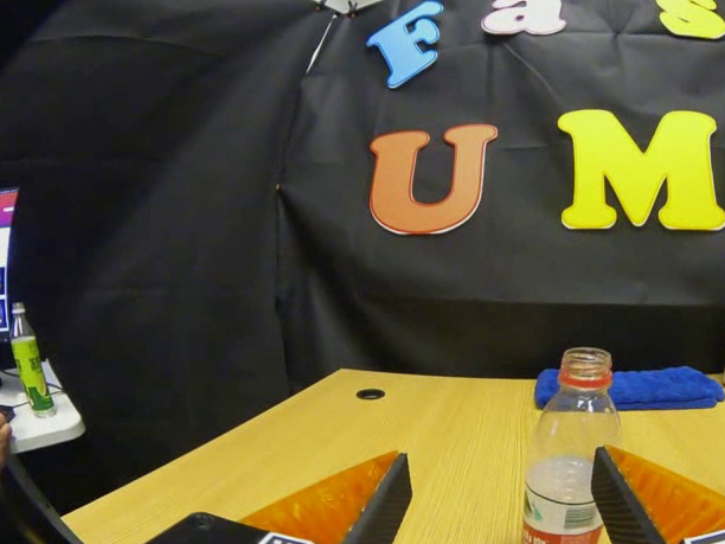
Measured from the camera, the table at (453,437) is 44.9 cm away.
Measured from the camera, the spot at pixel (717,177) is 45.8 cm away.
Measured from the camera, the spot at pixel (697,392) is 39.5 cm away.
Measured from the camera, the spot at pixel (514,491) is 30.2 cm away.
Measured from the camera, the spot at pixel (357,473) is 12.4 cm away.
